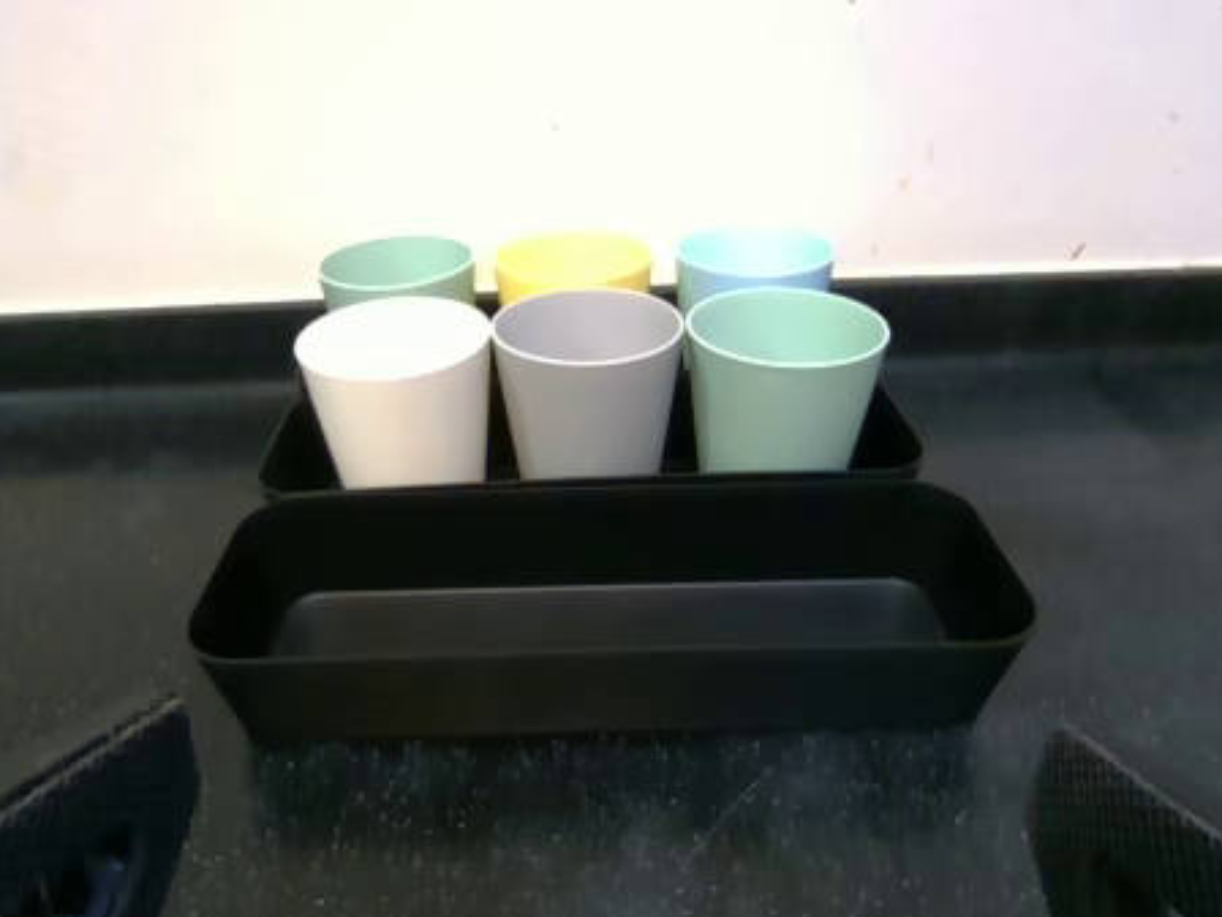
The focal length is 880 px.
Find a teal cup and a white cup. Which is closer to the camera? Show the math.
Teal cup: at (777, 371), depth ≈ 34.2 cm
White cup: at (395, 352), depth ≈ 39.1 cm
Compare the depths: 34.2 < 39.1
Answer: teal cup
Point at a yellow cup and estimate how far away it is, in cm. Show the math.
Position in the image: (575, 259)
Opposite edges: (496, 273), (652, 256)
Apparent size = √((652 - 496)² + (273 - 256)²) = 157 px
Actual size ≈ 8.5 cm
Depth = focal length × actual size / apparent size = 880 × 8.5 / 157 = 47.6 cm
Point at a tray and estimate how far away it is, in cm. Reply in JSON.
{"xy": [806, 602], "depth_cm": 34.7}
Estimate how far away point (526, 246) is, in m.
0.484
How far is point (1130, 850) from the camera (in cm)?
8.1
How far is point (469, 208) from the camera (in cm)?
53.0
